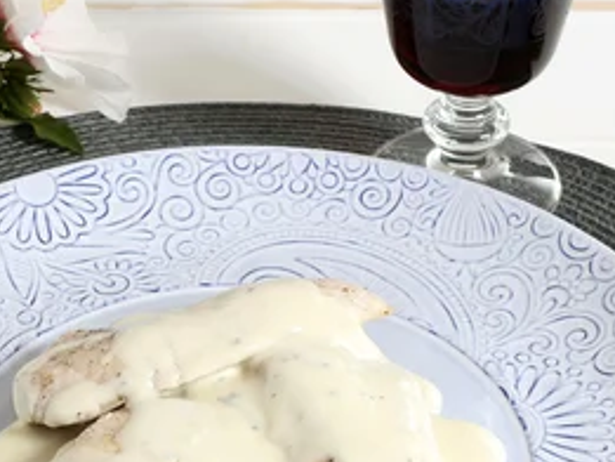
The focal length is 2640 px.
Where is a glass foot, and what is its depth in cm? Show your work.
Pixel: (488, 166)
Opposite edges: (385, 144), (559, 182)
Span in the image = sqrt((559 - 385)^2 + (182 - 144)^2) = 178 px
True span ≈ 6.1 cm
Distance from the camera = focal length * true span / span in the image = 2640 * 6.1 / 178 = 90.5 cm
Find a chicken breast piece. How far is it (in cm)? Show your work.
Pixel: (184, 345)
Opposite edges: (15, 397), (378, 298)
Span in the image = sqrt((378 - 15)^2 + (397 - 298)^2) = 376 px
True span ≈ 11.0 cm
Distance from the camera = focal length * true span / span in the image = 2640 * 11.0 / 376 = 77.2 cm
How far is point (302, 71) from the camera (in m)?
0.97
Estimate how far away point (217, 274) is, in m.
0.85
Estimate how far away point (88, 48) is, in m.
0.90
